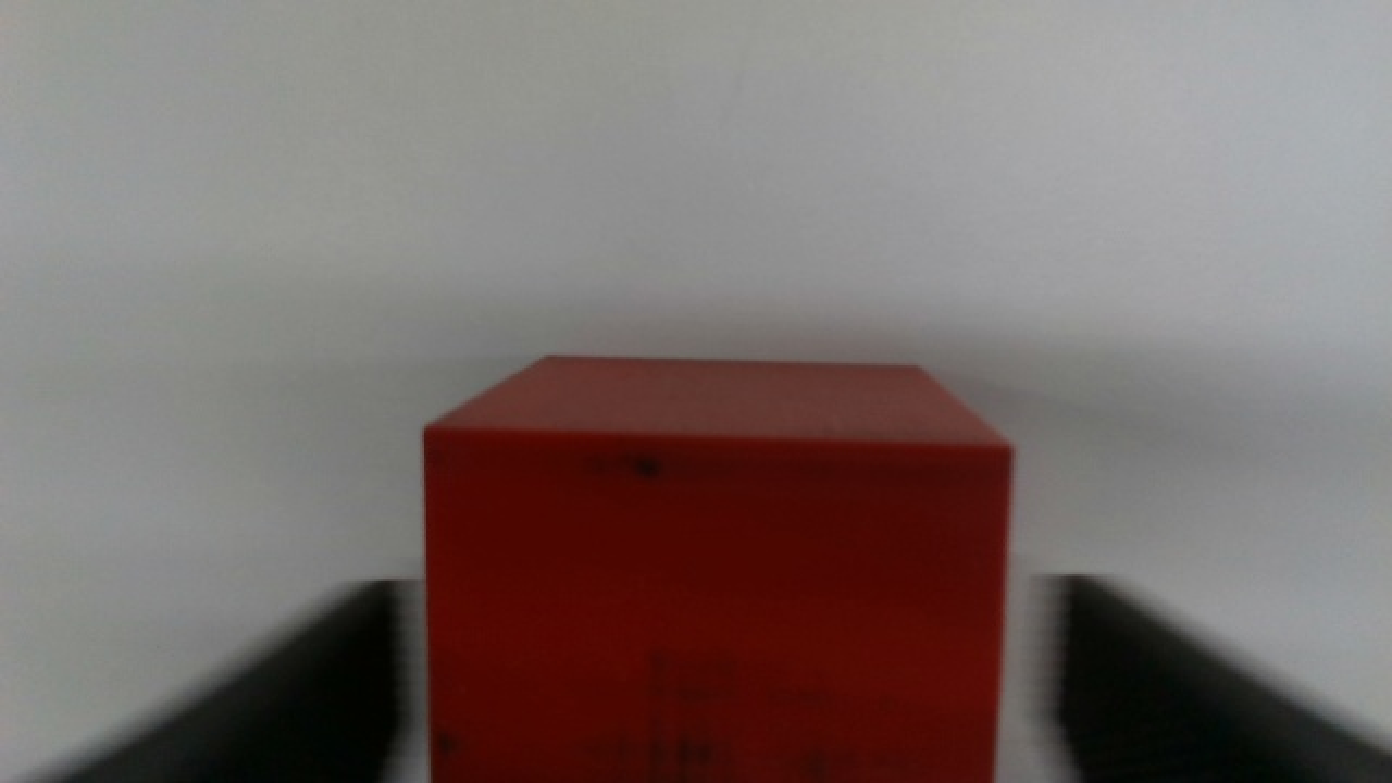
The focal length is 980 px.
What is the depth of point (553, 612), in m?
0.089
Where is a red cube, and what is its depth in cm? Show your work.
Pixel: (718, 523)
Opposite edges: (427, 569), (1003, 569)
Size in pixels = 1003 − 427 = 576 px
Physical size ≈ 5.3 cm
Depth = focal length × physical size ÷ size in pixels = 980 × 5.3 ÷ 576 = 9.0 cm
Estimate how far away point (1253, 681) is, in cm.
9.0
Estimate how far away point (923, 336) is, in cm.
12.3
